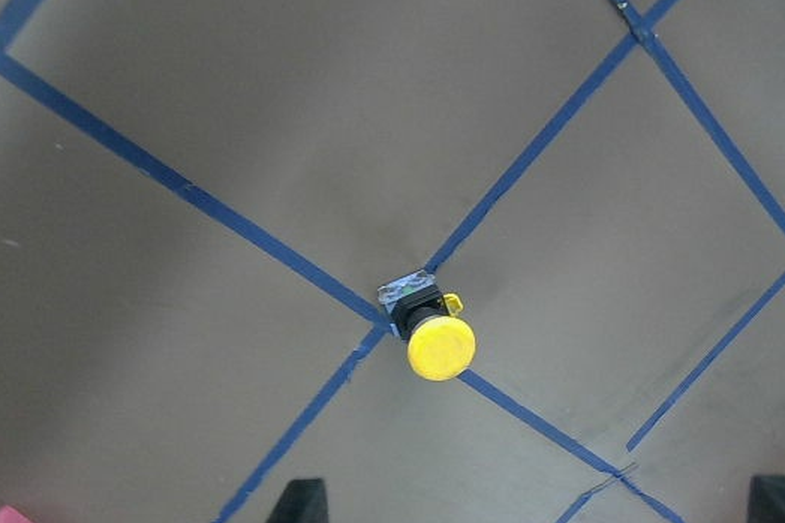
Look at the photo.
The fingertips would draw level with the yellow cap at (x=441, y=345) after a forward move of 0.218 metres.
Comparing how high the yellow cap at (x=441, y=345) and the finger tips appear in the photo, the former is higher.
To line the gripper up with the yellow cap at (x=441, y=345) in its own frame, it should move 0.040 metres to the left and 0.020 metres down.
